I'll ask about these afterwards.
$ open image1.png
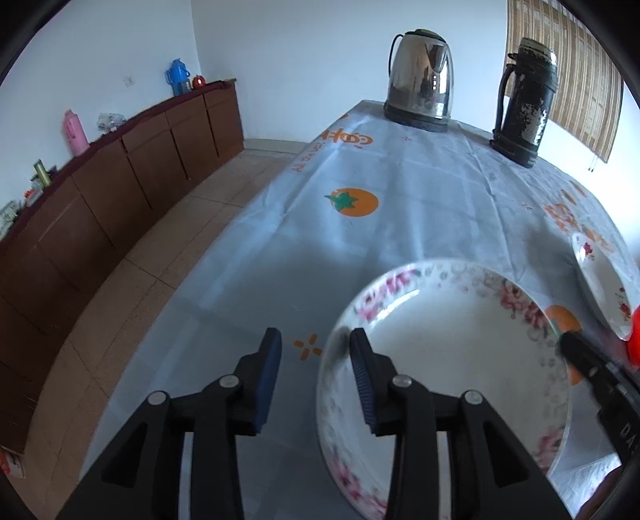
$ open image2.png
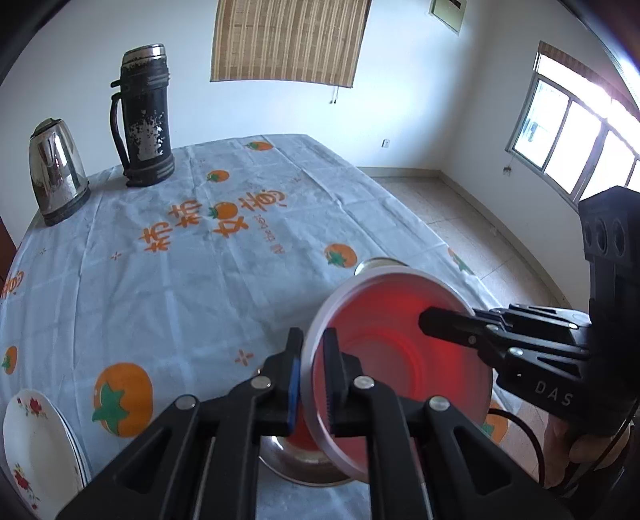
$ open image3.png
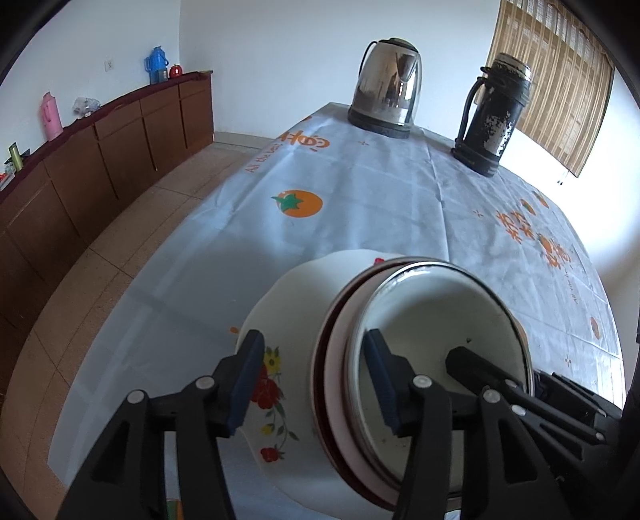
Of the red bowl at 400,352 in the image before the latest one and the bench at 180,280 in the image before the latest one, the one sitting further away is the bench.
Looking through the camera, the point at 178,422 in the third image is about 5.4 cm away.
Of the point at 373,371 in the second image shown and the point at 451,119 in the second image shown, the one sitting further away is the point at 451,119 in the second image shown.
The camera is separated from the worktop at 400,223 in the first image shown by 22.8 cm.
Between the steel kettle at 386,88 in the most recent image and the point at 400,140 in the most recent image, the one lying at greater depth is the point at 400,140 in the most recent image.
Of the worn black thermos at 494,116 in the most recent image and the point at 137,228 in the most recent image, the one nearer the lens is the worn black thermos at 494,116 in the most recent image.
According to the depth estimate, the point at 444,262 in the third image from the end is 14.9 cm from the camera.
